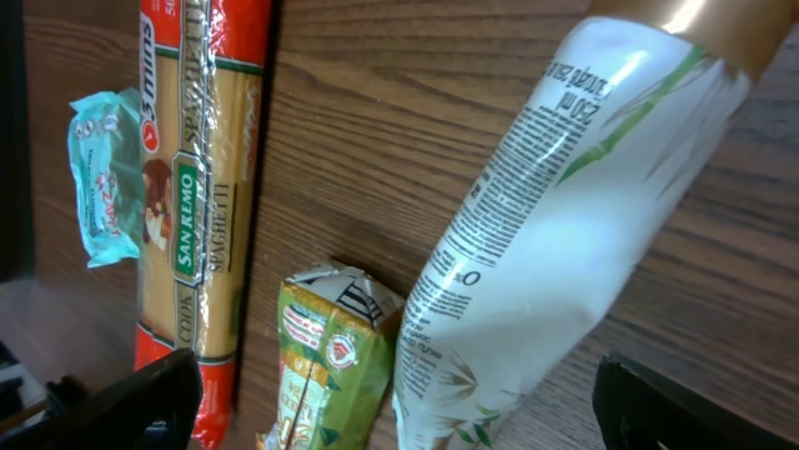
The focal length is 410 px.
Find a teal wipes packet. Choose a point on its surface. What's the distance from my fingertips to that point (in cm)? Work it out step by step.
Where the fingertips would meet: at (394, 372), depth ≈ 9.5 cm
Teal wipes packet: at (104, 125), depth ≈ 27.2 cm
Forward = object depth - fingertip depth = 27.2 - 9.5 = 17.7 cm
Right of the fingertips ≈ -19.8 cm
Down from the fingertips ≈ -10.1 cm
Distance = √(forward² + right² + down²) = √(17.7² + (-19.8)² + (-10.1)²) = 28.4 cm
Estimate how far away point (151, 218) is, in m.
0.246
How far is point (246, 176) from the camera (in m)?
0.227
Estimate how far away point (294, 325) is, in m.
0.179
